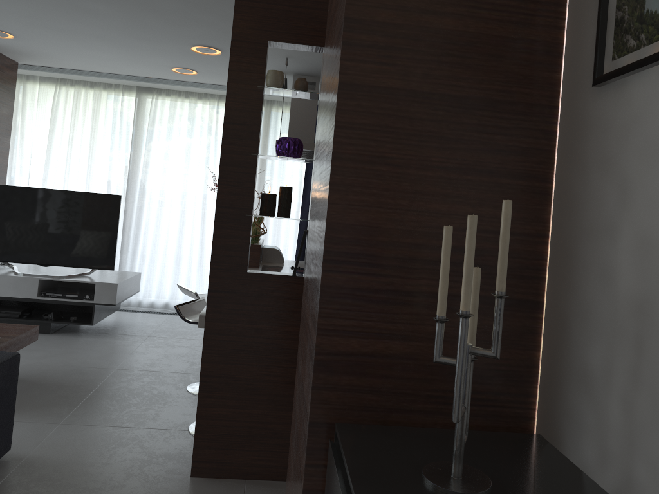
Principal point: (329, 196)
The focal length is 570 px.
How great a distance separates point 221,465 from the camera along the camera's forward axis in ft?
8.81

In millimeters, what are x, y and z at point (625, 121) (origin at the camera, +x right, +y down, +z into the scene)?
(463, -116, 889)

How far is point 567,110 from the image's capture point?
1.08 meters

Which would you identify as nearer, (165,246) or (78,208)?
(78,208)

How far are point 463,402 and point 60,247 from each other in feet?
16.8

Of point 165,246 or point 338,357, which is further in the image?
point 165,246

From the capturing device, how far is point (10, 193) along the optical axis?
5.19 m

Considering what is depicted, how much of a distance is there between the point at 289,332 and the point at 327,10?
1574 millimetres

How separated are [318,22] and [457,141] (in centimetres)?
187

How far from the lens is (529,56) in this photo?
110cm

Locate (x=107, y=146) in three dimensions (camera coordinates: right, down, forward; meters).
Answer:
(-2.59, -0.58, 6.61)

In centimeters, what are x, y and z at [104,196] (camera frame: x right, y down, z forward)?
(-208, 0, 526)

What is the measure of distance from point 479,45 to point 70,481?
101 inches

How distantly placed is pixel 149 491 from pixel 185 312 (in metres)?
0.95

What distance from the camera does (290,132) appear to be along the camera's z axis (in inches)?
208

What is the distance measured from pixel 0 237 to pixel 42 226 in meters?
0.38

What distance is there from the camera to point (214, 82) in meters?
5.97

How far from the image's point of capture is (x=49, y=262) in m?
5.21

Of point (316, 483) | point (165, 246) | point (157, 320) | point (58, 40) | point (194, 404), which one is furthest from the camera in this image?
point (165, 246)

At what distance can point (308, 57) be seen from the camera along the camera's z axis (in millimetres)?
4672

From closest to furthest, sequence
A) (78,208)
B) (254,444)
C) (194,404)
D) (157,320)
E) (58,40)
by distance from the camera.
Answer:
(254,444), (194,404), (58,40), (78,208), (157,320)

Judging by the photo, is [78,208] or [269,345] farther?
[78,208]

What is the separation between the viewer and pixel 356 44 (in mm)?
1071
